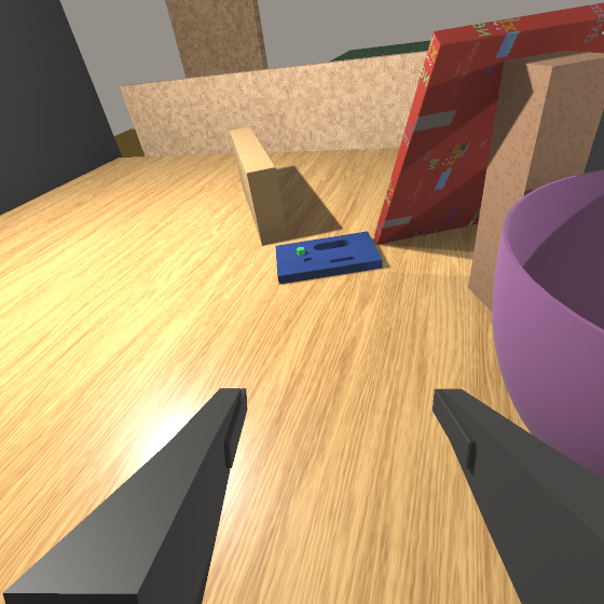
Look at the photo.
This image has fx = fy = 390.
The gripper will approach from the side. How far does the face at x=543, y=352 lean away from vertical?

2°

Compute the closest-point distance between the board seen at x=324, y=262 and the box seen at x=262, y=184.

1.0 inches

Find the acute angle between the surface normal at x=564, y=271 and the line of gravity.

75°

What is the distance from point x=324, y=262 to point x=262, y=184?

4.6 inches

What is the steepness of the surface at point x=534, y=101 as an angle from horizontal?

90°

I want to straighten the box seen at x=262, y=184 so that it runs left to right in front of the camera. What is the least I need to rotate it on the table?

77°

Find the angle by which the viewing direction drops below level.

37°

